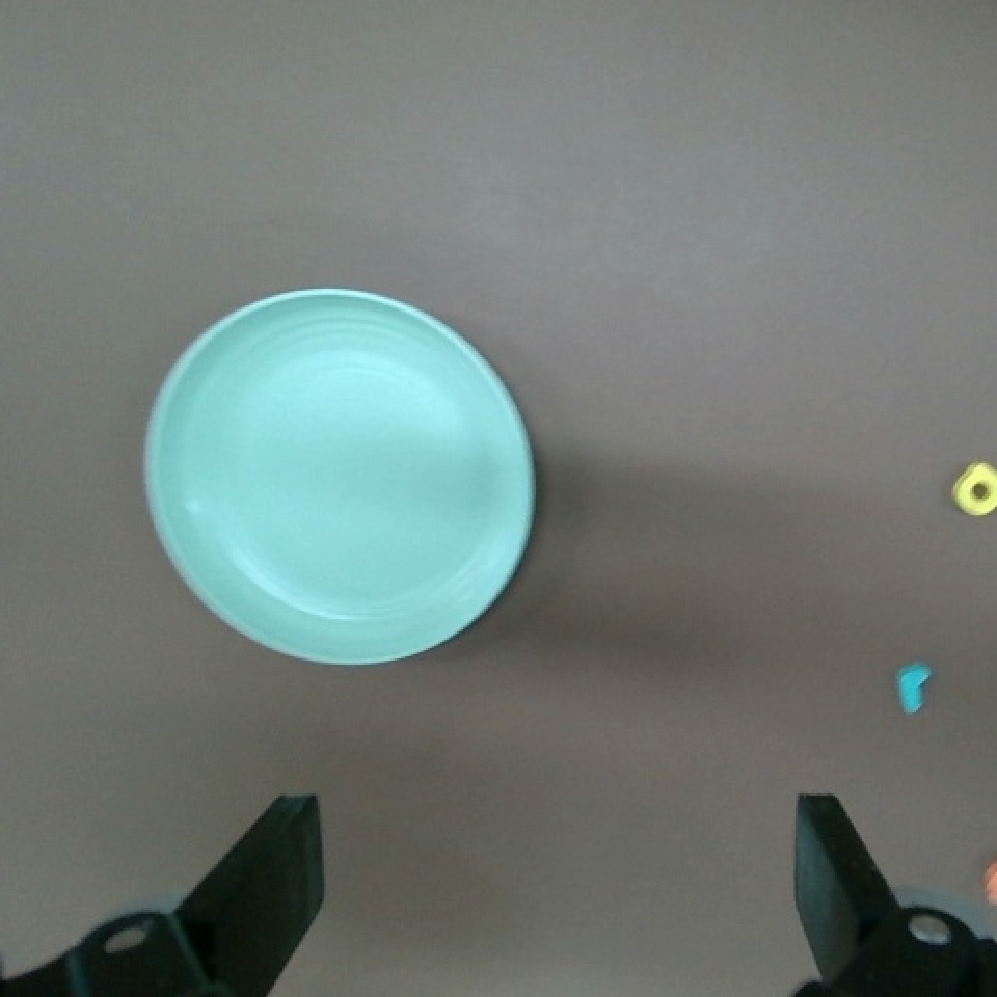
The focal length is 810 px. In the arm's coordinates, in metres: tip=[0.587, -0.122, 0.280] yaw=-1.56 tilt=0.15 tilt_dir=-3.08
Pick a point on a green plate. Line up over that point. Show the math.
Green plate: pixel (339, 462)
Going straight down, the gripper lands at: (587, 496)
Error right in the image ≈ -0.133 m
Error up in the image ≈ 0.023 m
Image right, in the arm's axes = (cos(yaw), sin(yaw)) = (cos(-1.56), sin(-1.56)) = (0.011, -1.000)
Image up, in the arm's axes = (-sin(yaw), cos(yaw)) = (1.000, 0.011)
Move = error right × image right + error up × image up = -0.133 × (0.011, -1.000) + 0.023 × (1.000, 0.011) = (0.022, 0.133) m
Goal = tip + move = (0.587, -0.122) + (0.022, 0.133) = (0.609, 0.011) m
Length of the move = √(0.022² + 0.133²) = 0.135 m
Lined up already (within 0.02 m)? 0.135 ≥ 0.02, so no
